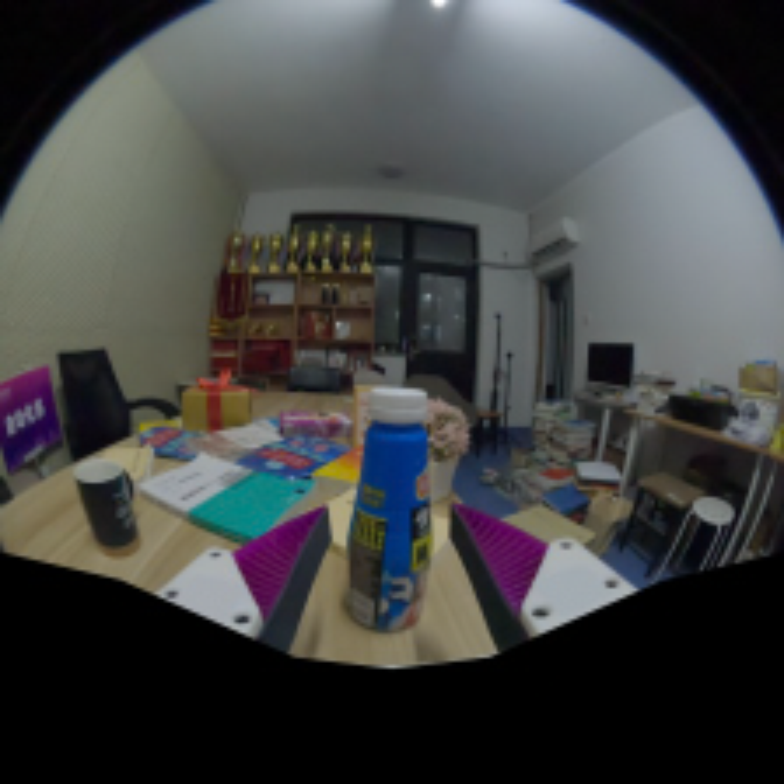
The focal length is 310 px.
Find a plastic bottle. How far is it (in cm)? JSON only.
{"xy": [393, 519], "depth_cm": 18.6}
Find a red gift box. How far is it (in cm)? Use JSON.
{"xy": [218, 404], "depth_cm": 71.4}
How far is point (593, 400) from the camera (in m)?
2.081
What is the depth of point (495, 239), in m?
3.465
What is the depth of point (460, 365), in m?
3.658
